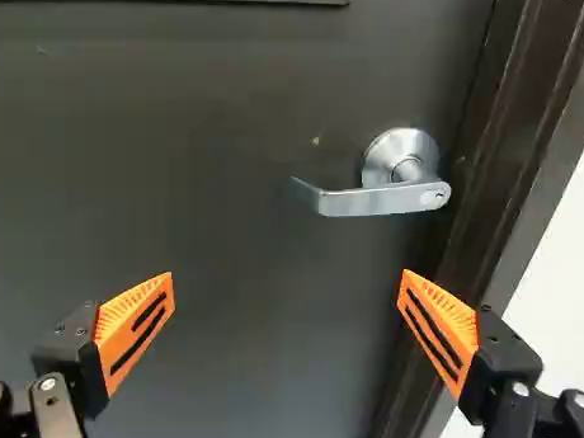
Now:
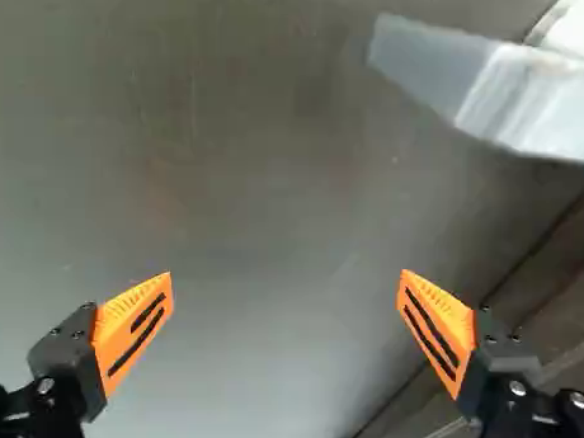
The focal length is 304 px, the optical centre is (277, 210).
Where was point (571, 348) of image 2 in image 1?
hidden
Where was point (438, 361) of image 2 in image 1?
on the gripper
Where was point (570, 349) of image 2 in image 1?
hidden
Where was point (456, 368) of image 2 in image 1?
on the gripper
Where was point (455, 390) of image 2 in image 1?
on the gripper
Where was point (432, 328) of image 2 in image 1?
on the gripper
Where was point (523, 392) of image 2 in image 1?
on the gripper
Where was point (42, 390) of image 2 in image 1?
on the gripper
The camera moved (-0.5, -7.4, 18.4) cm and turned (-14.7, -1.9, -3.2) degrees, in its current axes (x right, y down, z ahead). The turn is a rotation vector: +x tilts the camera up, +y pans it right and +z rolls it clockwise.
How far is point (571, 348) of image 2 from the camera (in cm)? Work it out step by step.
Match in image 1: hidden, so can't triangulate
Estimated depth: about 21.7 cm
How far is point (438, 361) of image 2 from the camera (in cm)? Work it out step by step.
Match in image 1: it moves with the camera, so can't triangulate
Estimated depth: about 13.9 cm
